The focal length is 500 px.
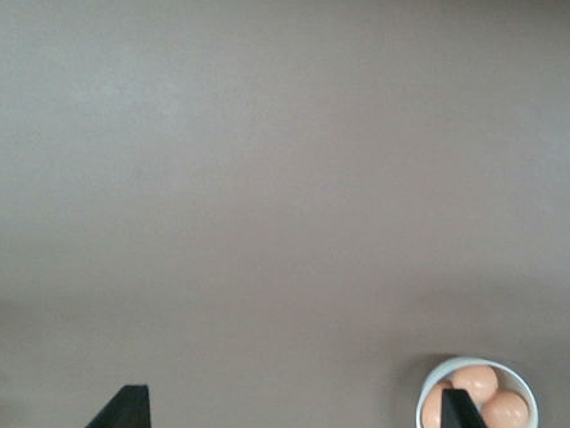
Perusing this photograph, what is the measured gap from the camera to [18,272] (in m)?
0.554

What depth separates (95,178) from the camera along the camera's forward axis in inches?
21.12

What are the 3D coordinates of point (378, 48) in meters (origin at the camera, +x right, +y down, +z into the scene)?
(0.095, -0.168, 0.495)

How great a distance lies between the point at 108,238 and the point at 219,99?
0.617 feet

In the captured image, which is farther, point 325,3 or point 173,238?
point 173,238

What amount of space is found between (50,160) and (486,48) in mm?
463

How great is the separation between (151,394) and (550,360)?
1.411 ft

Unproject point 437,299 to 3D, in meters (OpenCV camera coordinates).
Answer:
(0.160, 0.090, 0.508)

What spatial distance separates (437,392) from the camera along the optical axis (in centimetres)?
48.2

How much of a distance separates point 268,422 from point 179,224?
233mm

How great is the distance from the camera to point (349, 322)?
52.0 centimetres

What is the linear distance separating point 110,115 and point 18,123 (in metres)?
0.098

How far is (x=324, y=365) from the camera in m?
0.527

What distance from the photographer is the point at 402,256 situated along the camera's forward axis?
50.9 centimetres

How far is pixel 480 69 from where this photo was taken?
486 millimetres

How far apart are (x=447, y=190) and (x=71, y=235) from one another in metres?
0.398

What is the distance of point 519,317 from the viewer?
500 millimetres

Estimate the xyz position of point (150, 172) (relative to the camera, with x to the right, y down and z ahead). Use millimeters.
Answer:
(-138, -43, 530)

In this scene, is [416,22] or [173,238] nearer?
[416,22]

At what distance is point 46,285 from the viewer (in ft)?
1.809
